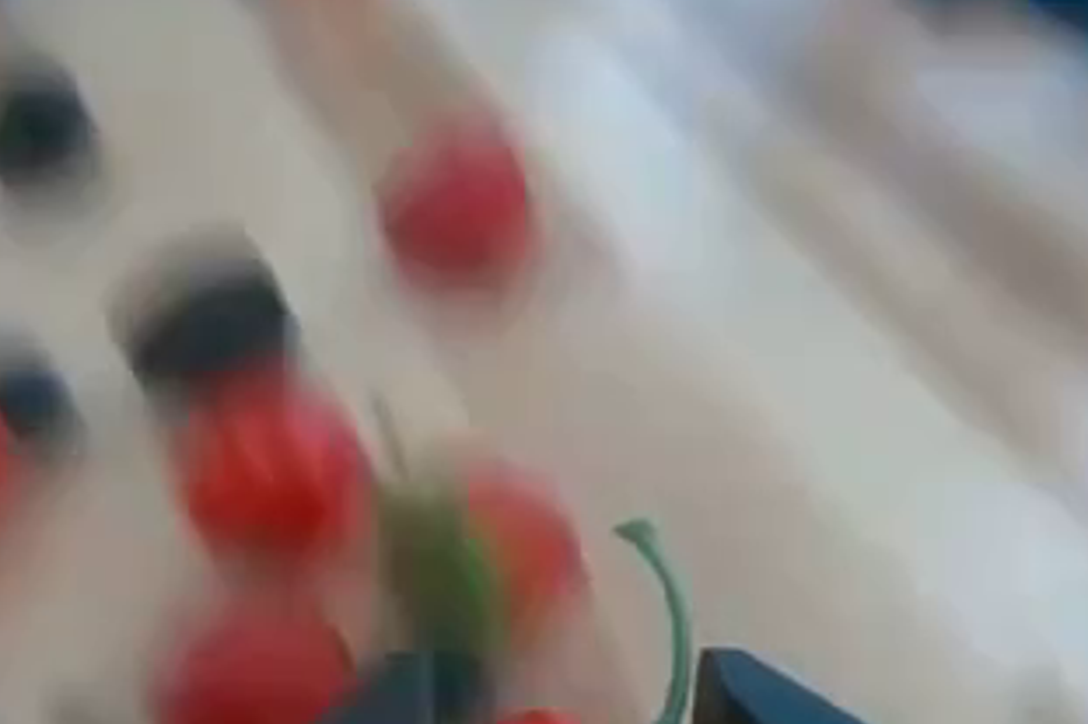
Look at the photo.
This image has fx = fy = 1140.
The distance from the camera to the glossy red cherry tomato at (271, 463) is 5.7 in.
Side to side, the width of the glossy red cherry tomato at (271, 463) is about 1.0 in.
